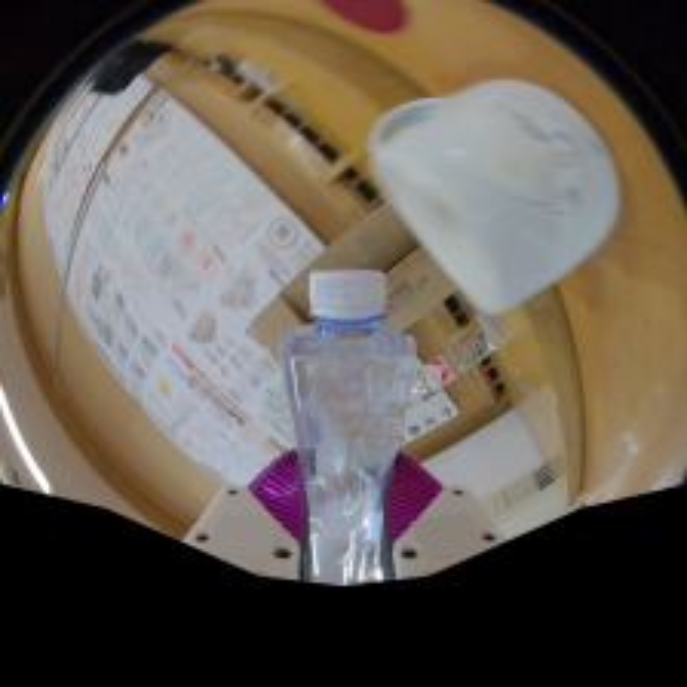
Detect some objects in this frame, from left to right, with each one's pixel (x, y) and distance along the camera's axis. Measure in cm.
1. printed paper sheet: [179, 249], 68.7 cm
2. brown cardboard box: [476, 403], 85.2 cm

